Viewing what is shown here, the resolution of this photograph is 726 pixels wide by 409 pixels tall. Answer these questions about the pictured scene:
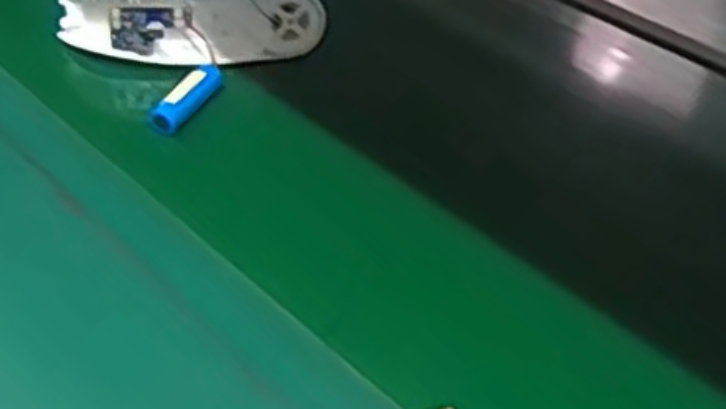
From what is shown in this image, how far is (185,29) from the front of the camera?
71.5 cm

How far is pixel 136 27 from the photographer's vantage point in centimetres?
71.4

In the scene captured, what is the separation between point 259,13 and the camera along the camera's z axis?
72.3 cm

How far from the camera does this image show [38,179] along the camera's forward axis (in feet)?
2.090

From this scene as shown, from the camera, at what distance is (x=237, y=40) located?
2.396ft

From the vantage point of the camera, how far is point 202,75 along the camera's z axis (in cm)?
69.0

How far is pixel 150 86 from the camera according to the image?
745mm

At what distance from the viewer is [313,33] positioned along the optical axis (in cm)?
74.6

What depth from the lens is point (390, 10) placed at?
2898mm
